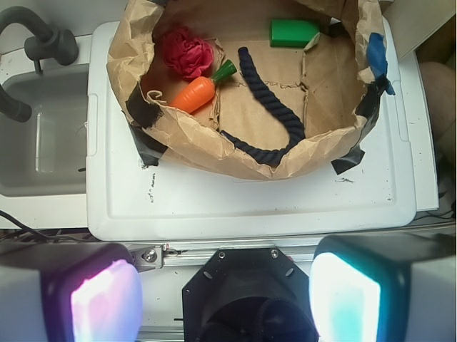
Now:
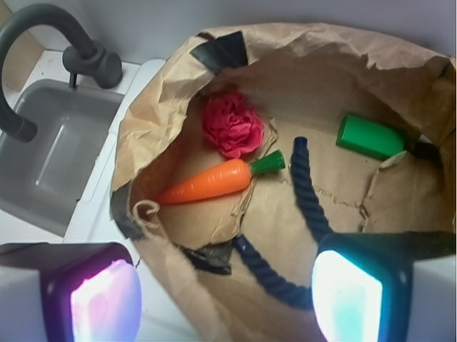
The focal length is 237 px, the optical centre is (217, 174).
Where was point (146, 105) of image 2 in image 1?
[122, 44]
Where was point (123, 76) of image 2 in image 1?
[79, 50]
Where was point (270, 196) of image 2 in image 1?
[233, 99]
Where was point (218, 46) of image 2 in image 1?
out of view
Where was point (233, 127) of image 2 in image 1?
[189, 51]
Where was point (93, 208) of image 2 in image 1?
[100, 157]
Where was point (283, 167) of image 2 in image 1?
[236, 71]
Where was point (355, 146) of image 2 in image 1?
[284, 41]
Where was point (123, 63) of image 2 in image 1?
[76, 38]
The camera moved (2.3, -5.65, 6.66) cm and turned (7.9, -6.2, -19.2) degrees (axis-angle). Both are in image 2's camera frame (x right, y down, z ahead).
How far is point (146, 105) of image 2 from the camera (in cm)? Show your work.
Same point in image 1: (122, 44)
Lens distortion: too large to triangulate
Depth by eye ≈ 15.0 cm
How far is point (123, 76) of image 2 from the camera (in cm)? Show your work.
Same point in image 1: (79, 50)
Lens distortion: too large to triangulate
Depth by eye ≈ 29.7 cm
